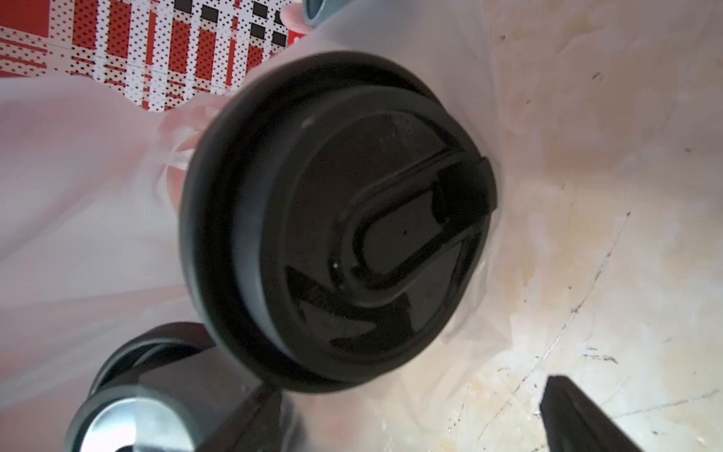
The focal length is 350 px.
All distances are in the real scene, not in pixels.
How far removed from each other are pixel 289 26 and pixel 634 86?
1.125 ft

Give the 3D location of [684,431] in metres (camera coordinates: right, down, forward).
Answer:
(0.137, 0.082, 0.134)

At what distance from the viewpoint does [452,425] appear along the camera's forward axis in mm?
254

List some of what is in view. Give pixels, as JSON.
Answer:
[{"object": "lid", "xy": [339, 221]}]

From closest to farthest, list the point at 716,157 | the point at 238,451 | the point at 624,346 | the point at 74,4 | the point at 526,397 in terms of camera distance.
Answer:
1. the point at 238,451
2. the point at 716,157
3. the point at 624,346
4. the point at 526,397
5. the point at 74,4

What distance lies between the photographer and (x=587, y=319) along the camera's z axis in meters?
0.17

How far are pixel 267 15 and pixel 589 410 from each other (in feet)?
2.17

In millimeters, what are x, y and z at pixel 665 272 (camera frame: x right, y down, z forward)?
(137, 20, 141)

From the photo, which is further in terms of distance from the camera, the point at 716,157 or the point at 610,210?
the point at 610,210

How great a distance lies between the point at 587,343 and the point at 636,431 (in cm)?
3.9

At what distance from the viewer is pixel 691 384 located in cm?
13.2

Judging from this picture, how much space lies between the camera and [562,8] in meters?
0.19

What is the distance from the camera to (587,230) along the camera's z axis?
172 mm

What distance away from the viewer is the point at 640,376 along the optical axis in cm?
14.9

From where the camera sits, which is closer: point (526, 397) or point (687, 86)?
point (687, 86)

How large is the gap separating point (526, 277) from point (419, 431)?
14.6 cm

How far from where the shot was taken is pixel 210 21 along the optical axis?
0.56 meters

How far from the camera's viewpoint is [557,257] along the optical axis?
18.7 cm
